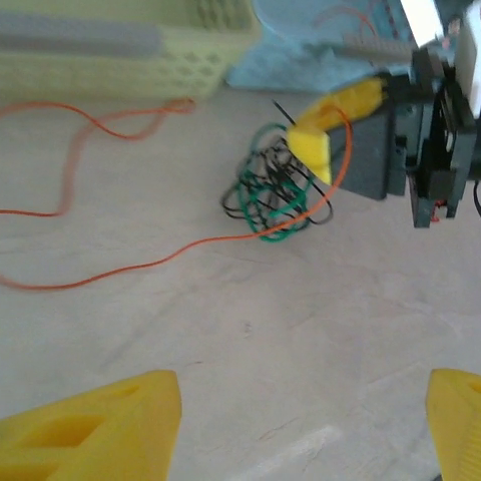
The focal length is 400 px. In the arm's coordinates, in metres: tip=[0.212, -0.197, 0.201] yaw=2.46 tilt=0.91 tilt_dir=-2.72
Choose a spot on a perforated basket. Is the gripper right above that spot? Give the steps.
Perforated basket: pixel (52, 49)
Where the gripper would land: (155, 381)
Gap right in the image ≈ -0.078 m
Gap up in the image ≈ 0.150 m
Image right, in the arm's axes = (cos(yaw), sin(yaw)) = (cos(2.46), sin(2.46)) = (-0.777, 0.630)
Image up, in the arm's axes = (-sin(yaw), cos(yaw)) = (-0.630, -0.777)
Move = gap right × image right + gap up × image up = -0.078 × (-0.777, 0.630) + 0.150 × (-0.630, -0.777) = (-0.034, -0.166) m
New position = tip + move = (0.212, -0.197) + (-0.034, -0.166) = (0.178, -0.363) m
Length of the move = √((-0.034)² + (-0.166)²) = 0.169 m
Lined up (within 0.02 m)? 0.169 ≥ 0.02, so no
